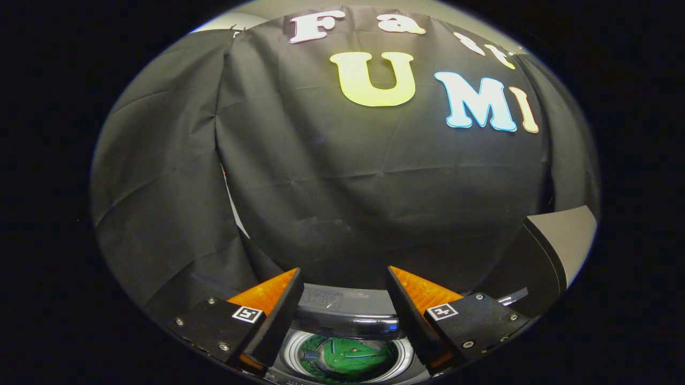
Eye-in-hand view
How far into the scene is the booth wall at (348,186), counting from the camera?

0.63 meters

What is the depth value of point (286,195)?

0.62 meters

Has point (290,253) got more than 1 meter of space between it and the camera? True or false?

false

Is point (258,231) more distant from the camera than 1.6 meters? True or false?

false

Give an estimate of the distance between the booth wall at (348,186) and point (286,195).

0.23 meters

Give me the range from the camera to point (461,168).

0.58 meters

